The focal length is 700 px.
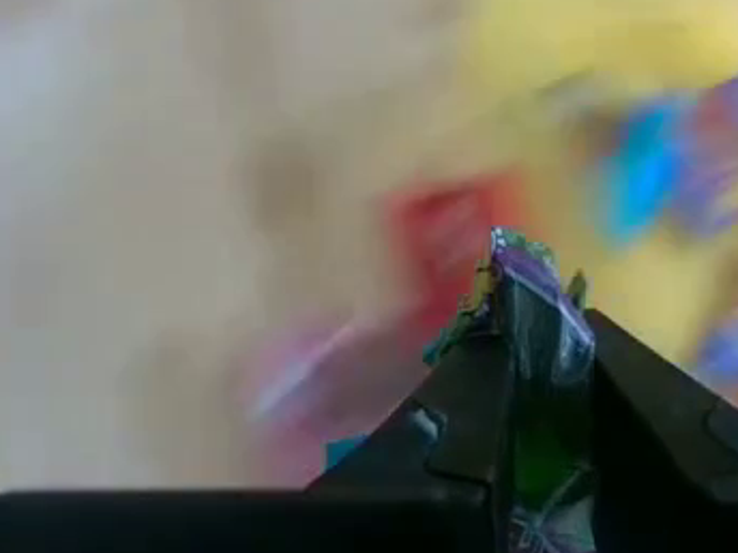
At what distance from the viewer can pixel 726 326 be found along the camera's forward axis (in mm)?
266

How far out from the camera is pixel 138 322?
0.796 feet

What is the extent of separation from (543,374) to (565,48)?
26.2 cm

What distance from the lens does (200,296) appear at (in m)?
0.25

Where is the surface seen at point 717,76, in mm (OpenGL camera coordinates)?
(174, 101, -323)

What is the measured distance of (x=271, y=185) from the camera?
0.873 ft

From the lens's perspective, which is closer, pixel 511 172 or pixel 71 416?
pixel 71 416

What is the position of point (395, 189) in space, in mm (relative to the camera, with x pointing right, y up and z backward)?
(11, 34, -273)

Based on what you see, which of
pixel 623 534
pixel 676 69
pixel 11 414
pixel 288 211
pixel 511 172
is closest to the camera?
pixel 623 534

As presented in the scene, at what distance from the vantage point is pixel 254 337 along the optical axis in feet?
0.81

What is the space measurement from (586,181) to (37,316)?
20.7cm

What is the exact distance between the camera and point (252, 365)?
0.799 feet

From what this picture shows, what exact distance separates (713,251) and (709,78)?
3.81 inches

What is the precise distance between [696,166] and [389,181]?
0.440 feet

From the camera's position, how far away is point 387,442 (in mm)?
68

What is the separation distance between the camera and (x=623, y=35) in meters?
0.32

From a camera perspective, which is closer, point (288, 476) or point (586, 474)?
point (586, 474)

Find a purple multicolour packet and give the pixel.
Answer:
(530, 286)
